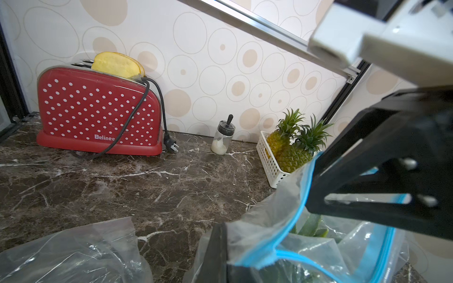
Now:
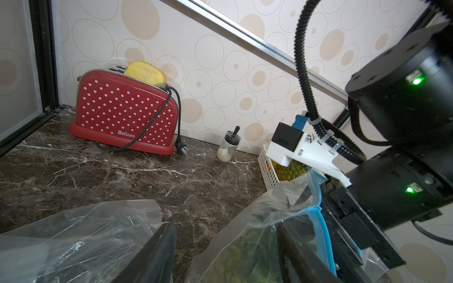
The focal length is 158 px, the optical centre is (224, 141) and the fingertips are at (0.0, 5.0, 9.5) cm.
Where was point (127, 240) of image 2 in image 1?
[99, 270]
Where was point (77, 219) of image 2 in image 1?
[26, 258]
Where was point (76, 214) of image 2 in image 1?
[23, 252]
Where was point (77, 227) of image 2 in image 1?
[25, 269]
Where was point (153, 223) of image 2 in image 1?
[126, 248]
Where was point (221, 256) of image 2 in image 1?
out of view
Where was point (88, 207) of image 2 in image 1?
[40, 241]
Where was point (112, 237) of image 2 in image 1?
[79, 271]
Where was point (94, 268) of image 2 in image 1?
out of view
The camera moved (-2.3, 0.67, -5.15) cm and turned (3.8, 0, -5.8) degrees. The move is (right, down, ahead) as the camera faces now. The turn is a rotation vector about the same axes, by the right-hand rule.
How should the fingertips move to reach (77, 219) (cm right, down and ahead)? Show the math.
Same point in image 1: (26, 258)
Lens distortion: small
With the camera's turn undone = (26, 258) rotated by (-3.8, 0, 5.8) degrees = (4, 253)
Parallax in x = 4 - 77 = -73 px
Pixels from centre = 4 - 224 = -220 px
Depth = (focal length * move right - pixels from centre * move ahead) / parallax = (158 * (-2.3) - (-220) * (-5.15)) / (-73) = (-363.4 - 1133) / (-73) = -1496.4 / (-73) = 20.5 cm
Right of the camera ~ -19.1 cm
Down from the camera ~ 9.5 cm
From the fingertips = (right, down, depth) - fingertips = (-19.1, 9.5, 20.5) - (0.0, 5.0, 9.5) = (-19.1, 4.5, 11.0) cm
Between the fingers? no
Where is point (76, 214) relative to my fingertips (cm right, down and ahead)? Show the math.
Same point in image 1: (23, 252)
Lens distortion: small
With the camera's turn undone = (23, 252) rotated by (-3.8, 0, 5.8) degrees = (2, 246)
Parallax in x = 2 - 76 = -74 px
Pixels from centre = 2 - 224 = -222 px
Depth = (focal length * move right - pixels from centre * move ahead) / parallax = (158 * (-2.3) - (-222) * (-5.15)) / (-74) = (-363.4 - 1143.3) / (-74) = -1506.7 / (-74) = 20.4 cm
Right of the camera ~ -19.2 cm
Down from the camera ~ 8.8 cm
From the fingertips = (right, down, depth) - fingertips = (-19.2, 8.8, 20.4) - (0.0, 5.0, 9.5) = (-19.2, 3.8, 10.9) cm
Between the fingers? no
